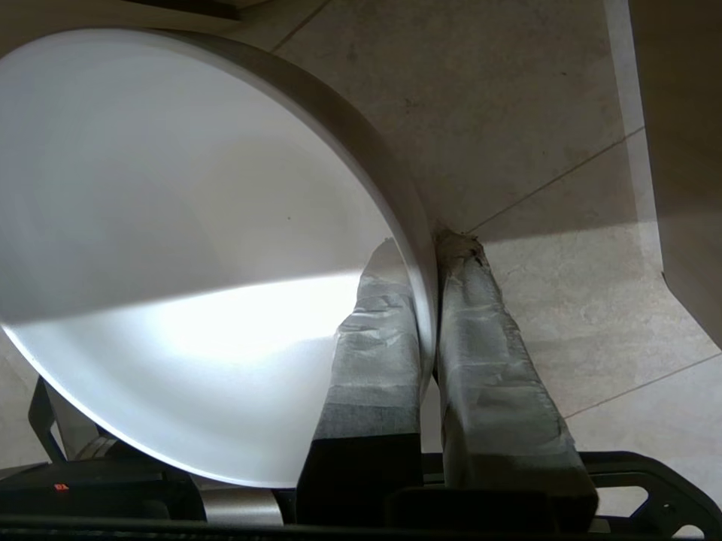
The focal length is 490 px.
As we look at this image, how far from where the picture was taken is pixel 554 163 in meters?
0.577

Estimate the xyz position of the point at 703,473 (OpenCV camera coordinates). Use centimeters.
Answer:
(53.0, 31.5, 71.5)

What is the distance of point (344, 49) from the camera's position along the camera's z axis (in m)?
0.590

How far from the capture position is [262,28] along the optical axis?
1.978 ft

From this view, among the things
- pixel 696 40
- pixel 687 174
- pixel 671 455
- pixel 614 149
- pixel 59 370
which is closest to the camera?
pixel 59 370

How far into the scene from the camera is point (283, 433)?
6.16 inches

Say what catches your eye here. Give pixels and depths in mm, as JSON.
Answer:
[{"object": "dish", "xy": [163, 248], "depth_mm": 157}]

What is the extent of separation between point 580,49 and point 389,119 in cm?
23.0

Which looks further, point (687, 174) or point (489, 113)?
point (489, 113)

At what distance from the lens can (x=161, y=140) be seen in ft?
0.448

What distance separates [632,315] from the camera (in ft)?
2.095

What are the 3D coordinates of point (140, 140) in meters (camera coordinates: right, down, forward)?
(-0.060, -0.035, 0.134)

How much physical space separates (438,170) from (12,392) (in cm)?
94.3

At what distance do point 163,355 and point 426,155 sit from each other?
506mm

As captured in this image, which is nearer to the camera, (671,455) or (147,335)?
(147,335)

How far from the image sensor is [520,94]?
1.818ft

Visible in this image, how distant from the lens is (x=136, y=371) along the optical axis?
0.159 meters

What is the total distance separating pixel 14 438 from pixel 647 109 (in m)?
1.266
